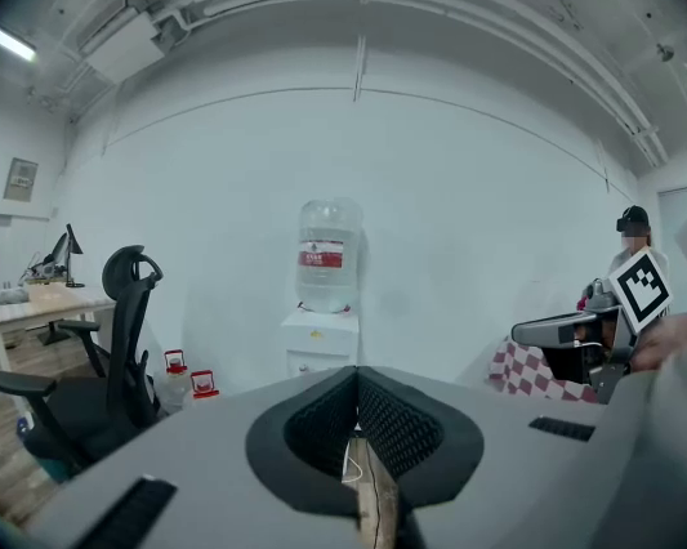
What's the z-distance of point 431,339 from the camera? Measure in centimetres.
90.7 cm
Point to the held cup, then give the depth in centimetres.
no held cup in this image
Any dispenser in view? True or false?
true
